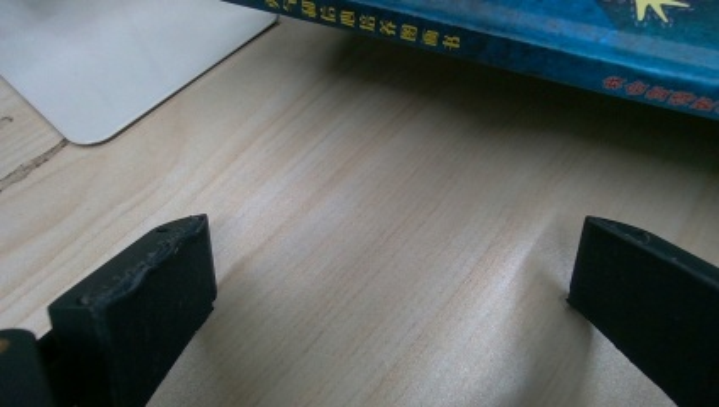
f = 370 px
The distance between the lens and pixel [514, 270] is 10 centimetres.
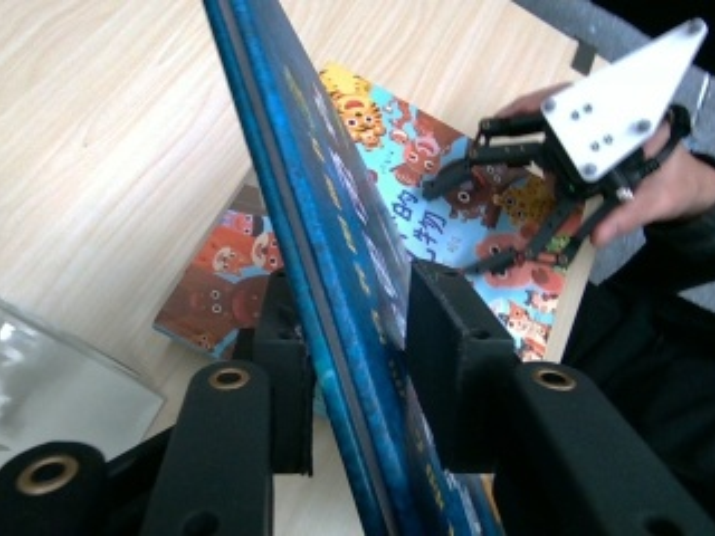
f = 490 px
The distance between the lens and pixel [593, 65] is 55 centimetres.
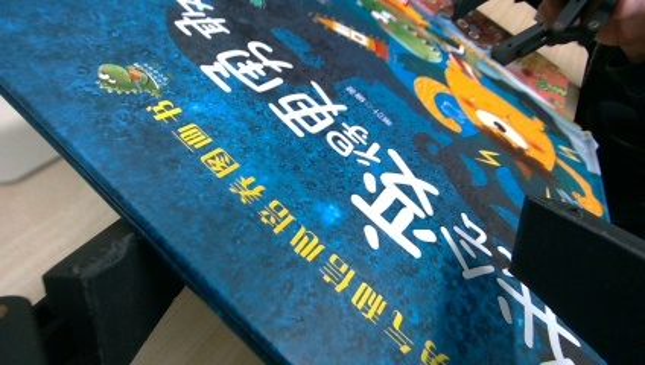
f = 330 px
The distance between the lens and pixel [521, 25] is 44 centimetres.
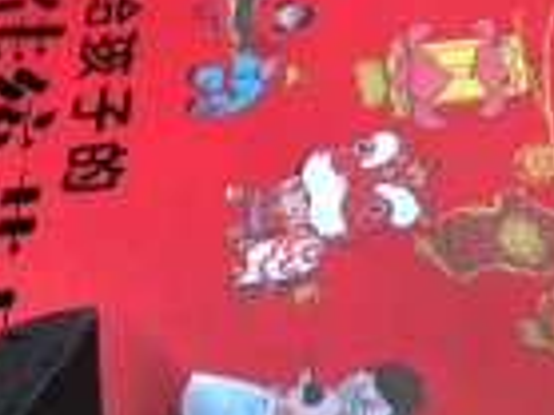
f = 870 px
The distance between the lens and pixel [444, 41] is 13 centimetres.
